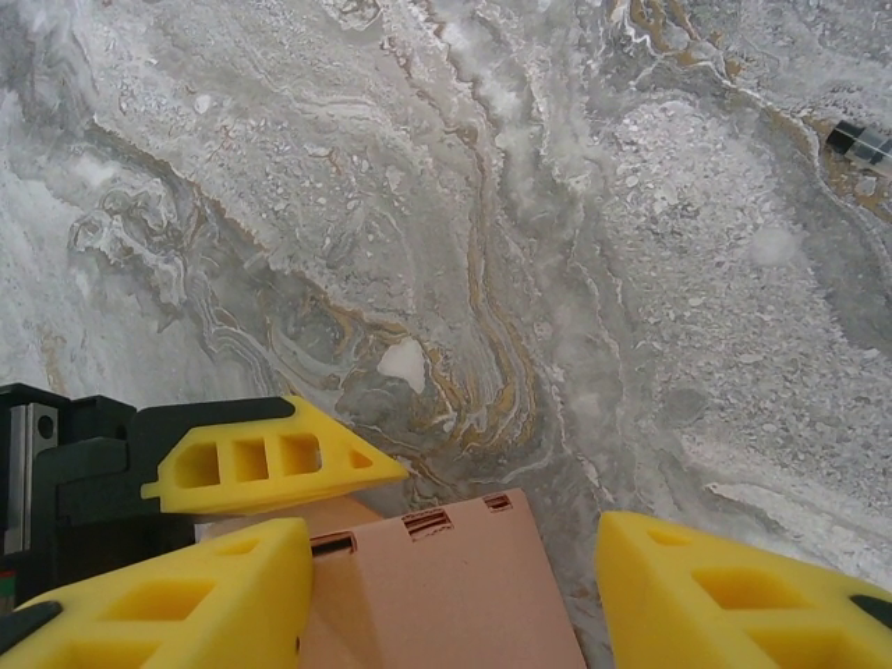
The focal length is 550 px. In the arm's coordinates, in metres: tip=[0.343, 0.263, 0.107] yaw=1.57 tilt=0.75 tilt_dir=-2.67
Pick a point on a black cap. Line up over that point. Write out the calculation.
Black cap: pixel (843, 135)
Where the gripper would land: (563, 498)
Offset right in the picture ≈ 0.089 m
Offset up in the picture ≈ 0.102 m
Picture right, in the arm's axes = (cos(yaw), sin(yaw)) = (cos(1.57), sin(1.57)) = (0.001, 1.000)
Picture up, in the arm's axes = (-sin(yaw), cos(yaw)) = (-1.000, 0.001)
Move = offset right · picture right + offset up · picture up = 0.089 · (0.001, 1.000) + 0.102 · (-1.000, 0.001) = (-0.102, 0.089) m
Target = tip + move = (0.343, 0.263) + (-0.102, 0.089) = (0.241, 0.352) m
Length of the move = √((-0.102)² + 0.089²) = 0.135 m
Lined up to begin with (within 0.02 m)? 0.135 ≥ 0.02, so no
